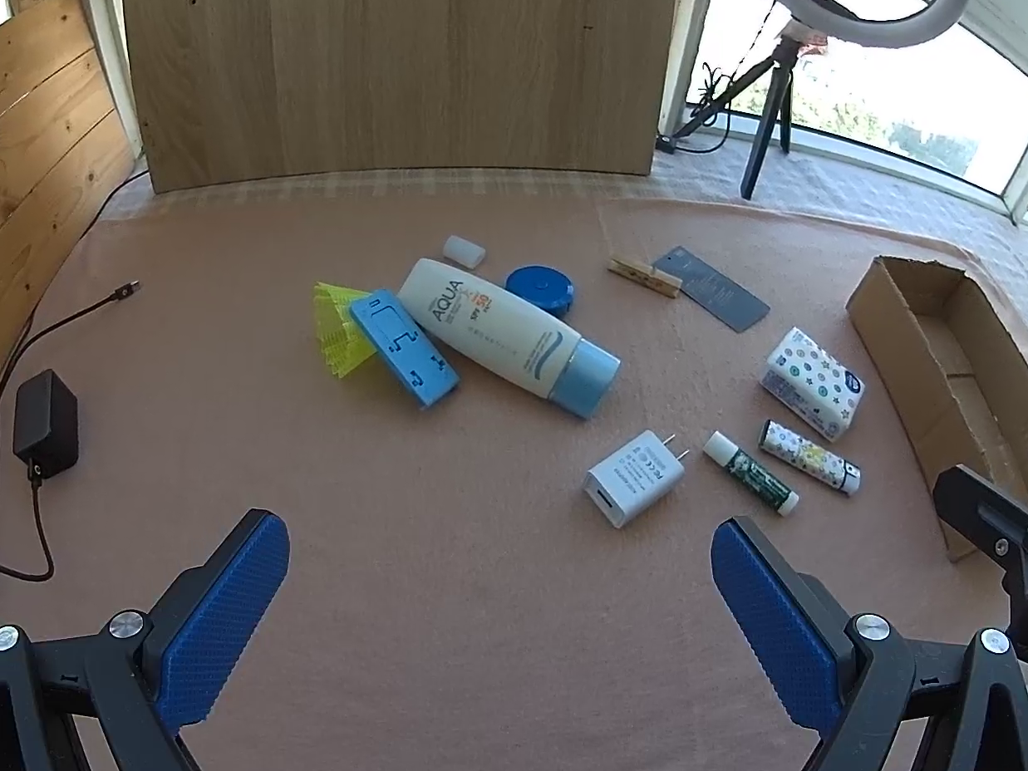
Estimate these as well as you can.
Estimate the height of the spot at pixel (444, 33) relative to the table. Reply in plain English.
Its height is 136 mm.
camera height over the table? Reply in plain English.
The camera is at 267 mm.
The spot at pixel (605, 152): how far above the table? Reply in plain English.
Its height is 20 mm.
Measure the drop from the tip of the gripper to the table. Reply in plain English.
The drop is 143 mm.
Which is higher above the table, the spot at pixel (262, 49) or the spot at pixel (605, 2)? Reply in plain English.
It's the spot at pixel (605, 2).
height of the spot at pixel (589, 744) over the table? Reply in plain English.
It's 0 mm up.
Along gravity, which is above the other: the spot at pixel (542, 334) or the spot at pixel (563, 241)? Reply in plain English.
It's the spot at pixel (542, 334).
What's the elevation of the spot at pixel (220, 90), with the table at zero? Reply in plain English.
Its height is 103 mm.
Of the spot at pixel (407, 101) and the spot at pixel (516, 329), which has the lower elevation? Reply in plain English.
It's the spot at pixel (516, 329).
